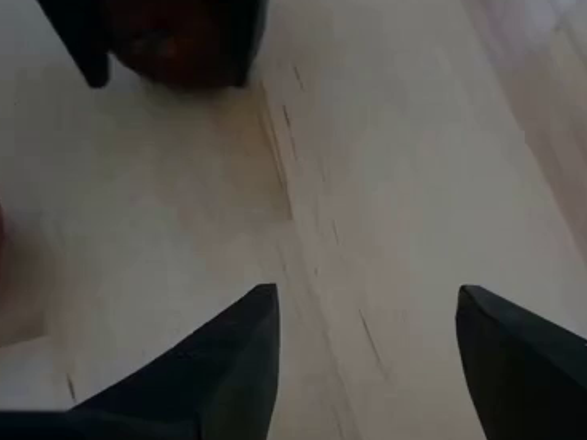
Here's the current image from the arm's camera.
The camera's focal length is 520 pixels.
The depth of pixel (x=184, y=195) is 0.203 meters.
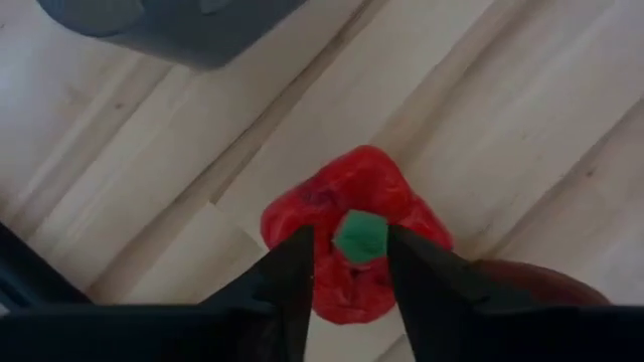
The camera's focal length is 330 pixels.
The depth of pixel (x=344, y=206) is 0.116 meters.
